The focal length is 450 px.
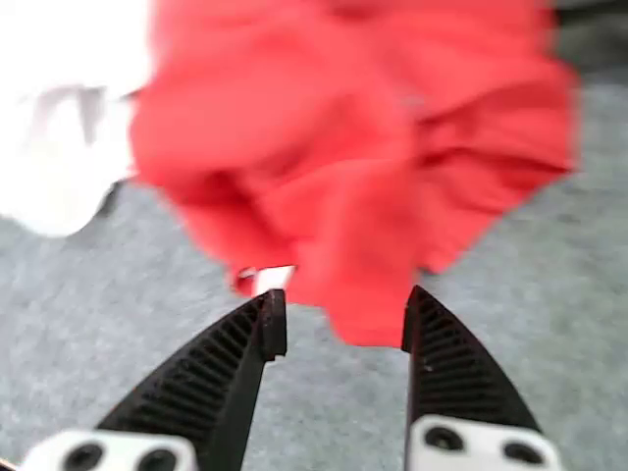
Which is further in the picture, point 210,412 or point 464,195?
point 464,195

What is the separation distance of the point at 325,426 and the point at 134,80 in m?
0.201

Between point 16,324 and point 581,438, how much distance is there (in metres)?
0.315

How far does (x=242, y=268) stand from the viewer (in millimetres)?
203

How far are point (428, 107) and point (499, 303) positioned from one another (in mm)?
106

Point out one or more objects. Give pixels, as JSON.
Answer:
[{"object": "red shirt", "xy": [363, 147]}]

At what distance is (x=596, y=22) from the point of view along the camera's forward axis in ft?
0.592

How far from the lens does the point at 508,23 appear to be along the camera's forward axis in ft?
0.595

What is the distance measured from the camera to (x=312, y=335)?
0.766ft

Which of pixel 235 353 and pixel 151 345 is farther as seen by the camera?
pixel 151 345

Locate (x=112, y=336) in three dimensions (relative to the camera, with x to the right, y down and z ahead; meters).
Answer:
(-0.100, 0.056, 0.237)

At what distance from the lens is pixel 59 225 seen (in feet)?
0.677

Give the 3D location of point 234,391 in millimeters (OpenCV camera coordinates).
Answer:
(-14, 33, 90)

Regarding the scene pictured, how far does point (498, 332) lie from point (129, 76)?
214 millimetres

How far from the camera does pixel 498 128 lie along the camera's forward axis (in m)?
0.192

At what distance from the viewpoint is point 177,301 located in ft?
0.758

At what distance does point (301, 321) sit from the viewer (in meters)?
0.231

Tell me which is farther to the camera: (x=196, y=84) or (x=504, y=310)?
(x=504, y=310)
